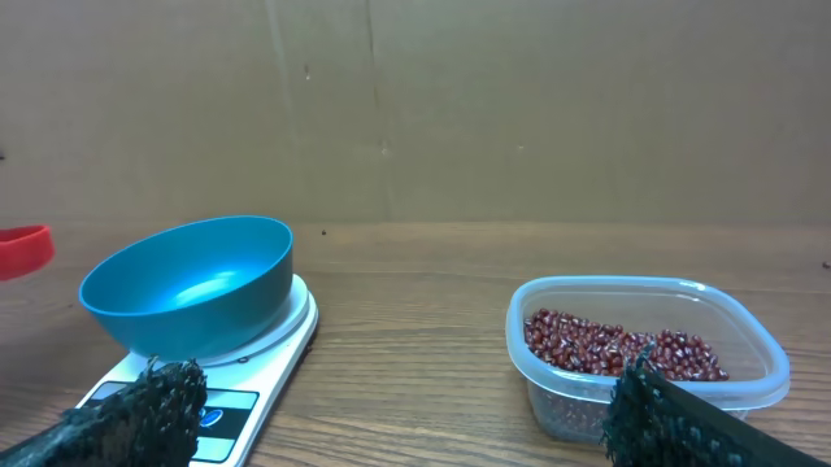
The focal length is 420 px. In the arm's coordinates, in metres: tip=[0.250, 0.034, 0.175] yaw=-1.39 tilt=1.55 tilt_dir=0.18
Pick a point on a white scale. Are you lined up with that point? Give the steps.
White scale: at (249, 374)
Going straight down, the gripper lands: below the picture
Error right in the picture: about -0.144 m
Error up in the picture: about 0.183 m
Picture right, in the arm's axes = (cos(yaw), sin(yaw)) = (cos(-1.39), sin(-1.39)) = (0.180, -0.984)
Picture up, in the arm's axes = (-sin(yaw), cos(yaw)) = (0.984, 0.180)
Move = error right * picture right + error up * picture up = -0.144 * (0.180, -0.984) + 0.183 * (0.984, 0.180) = (0.154, 0.175) m
Goal = tip + move = (0.250, 0.034) + (0.154, 0.175) = (0.404, 0.209) m
Distance to move = sqrt(0.154^2 + 0.175^2) = 0.233 m
Lined up (within 0.02 m)? 0.233 >= 0.02, so no
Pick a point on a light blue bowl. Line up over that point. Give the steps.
Light blue bowl: at (186, 293)
Going straight down, the gripper lands: below the picture
Error right in the picture: about -0.237 m
Error up in the picture: about 0.274 m
Picture right, in the arm's axes = (cos(yaw), sin(yaw)) = (cos(-1.39), sin(-1.39)) = (0.180, -0.984)
Picture up, in the arm's axes = (-sin(yaw), cos(yaw)) = (0.984, 0.180)
Move = error right * picture right + error up * picture up = -0.237 * (0.180, -0.984) + 0.274 * (0.984, 0.180) = (0.227, 0.283) m
Goal = tip + move = (0.250, 0.034) + (0.227, 0.283) = (0.477, 0.317) m
Distance to move = sqrt(0.227^2 + 0.283^2) = 0.363 m
Lined up before moving (within 0.02 m)? 0.363 >= 0.02, so no
